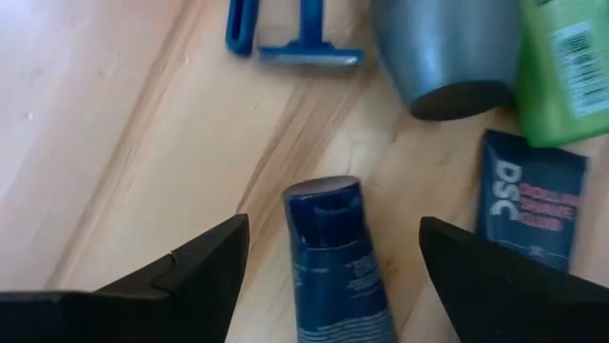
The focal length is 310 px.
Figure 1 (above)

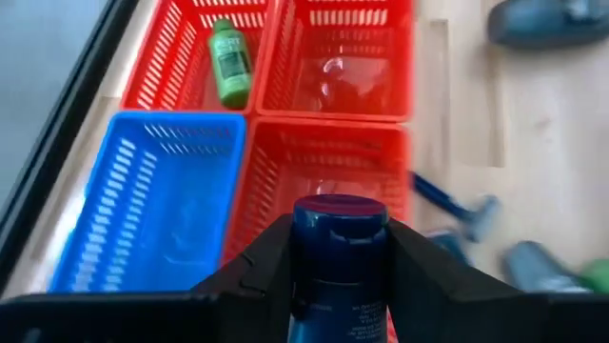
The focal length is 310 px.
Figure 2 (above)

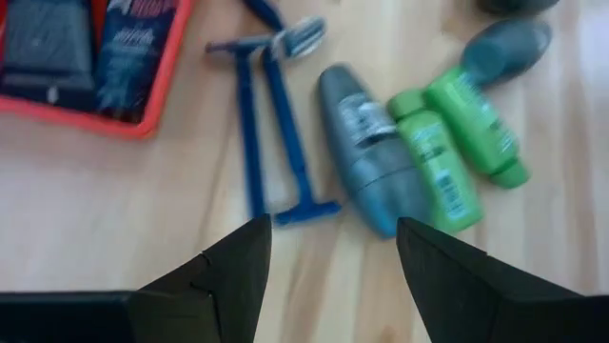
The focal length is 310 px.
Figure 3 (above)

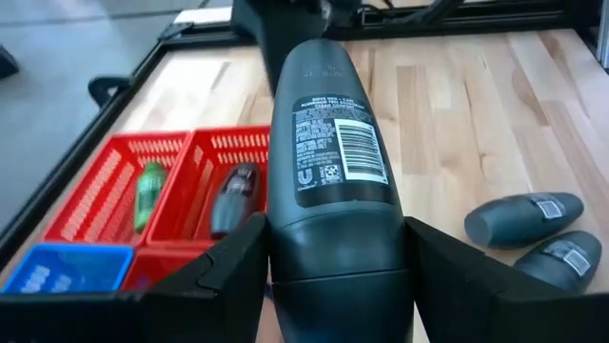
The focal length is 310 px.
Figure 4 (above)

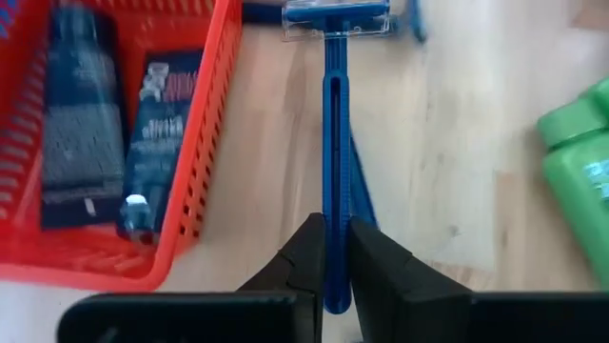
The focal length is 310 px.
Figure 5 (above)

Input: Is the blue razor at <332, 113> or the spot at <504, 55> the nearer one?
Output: The blue razor at <332, 113>.
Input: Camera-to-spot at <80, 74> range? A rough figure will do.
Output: 137 millimeters.
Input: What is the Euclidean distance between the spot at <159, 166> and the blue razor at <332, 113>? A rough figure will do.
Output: 72 millimeters.
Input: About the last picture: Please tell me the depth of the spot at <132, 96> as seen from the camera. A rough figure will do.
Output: 157 millimeters.
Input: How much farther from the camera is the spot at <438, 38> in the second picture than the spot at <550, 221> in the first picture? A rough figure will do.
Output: 171 millimeters.
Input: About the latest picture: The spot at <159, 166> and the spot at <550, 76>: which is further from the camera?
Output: The spot at <550, 76>.
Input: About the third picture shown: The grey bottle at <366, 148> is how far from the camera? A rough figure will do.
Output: 178 millimeters.
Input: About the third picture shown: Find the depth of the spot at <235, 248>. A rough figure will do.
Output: 78 millimeters.
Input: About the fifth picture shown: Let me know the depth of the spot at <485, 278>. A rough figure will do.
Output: 140 millimeters.
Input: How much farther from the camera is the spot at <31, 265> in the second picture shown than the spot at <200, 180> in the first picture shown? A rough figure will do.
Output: 142 millimeters.
